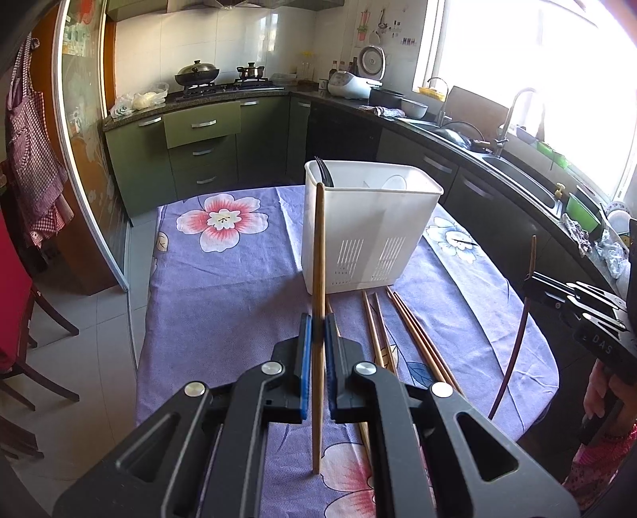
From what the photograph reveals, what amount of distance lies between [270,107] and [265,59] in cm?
72.6

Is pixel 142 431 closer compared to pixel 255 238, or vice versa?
pixel 142 431

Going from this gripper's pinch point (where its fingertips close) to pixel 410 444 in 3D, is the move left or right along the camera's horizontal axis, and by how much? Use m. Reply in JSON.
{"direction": "right", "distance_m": 0.022}

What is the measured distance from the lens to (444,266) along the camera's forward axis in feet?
1.249

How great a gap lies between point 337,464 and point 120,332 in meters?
1.228

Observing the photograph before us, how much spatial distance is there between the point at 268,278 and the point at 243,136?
1.482m

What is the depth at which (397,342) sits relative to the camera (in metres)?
0.277

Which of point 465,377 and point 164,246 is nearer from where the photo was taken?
point 465,377

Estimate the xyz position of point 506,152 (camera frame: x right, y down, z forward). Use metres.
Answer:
(0.980, -0.564, 0.886)

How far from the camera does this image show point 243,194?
47.2 cm

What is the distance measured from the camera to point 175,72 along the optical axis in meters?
1.211

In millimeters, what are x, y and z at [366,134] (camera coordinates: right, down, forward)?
(235, -597, 1026)

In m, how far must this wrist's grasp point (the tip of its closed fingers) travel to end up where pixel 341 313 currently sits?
0.175

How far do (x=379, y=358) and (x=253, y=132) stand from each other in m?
1.642

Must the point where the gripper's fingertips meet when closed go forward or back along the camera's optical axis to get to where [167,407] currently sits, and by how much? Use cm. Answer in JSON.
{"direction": "back", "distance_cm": 7.9}

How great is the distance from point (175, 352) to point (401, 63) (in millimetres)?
1854

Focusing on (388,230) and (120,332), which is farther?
(120,332)

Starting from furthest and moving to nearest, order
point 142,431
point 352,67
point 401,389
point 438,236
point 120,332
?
point 352,67 > point 120,332 > point 438,236 > point 401,389 > point 142,431

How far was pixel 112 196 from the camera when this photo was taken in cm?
108.3

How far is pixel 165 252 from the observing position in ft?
1.110

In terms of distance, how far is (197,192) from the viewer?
61.77 inches

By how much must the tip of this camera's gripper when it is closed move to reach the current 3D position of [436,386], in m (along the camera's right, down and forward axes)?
(0.038, 0.004, -0.068)

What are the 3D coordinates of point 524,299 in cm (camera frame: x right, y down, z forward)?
(71.7, 13.0, 61.1)

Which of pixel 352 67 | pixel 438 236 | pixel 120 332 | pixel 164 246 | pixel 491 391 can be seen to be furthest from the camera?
pixel 352 67

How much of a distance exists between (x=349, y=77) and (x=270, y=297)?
142.4 centimetres

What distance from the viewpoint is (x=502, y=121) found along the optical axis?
82.3 cm

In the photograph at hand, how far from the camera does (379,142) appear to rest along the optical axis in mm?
982
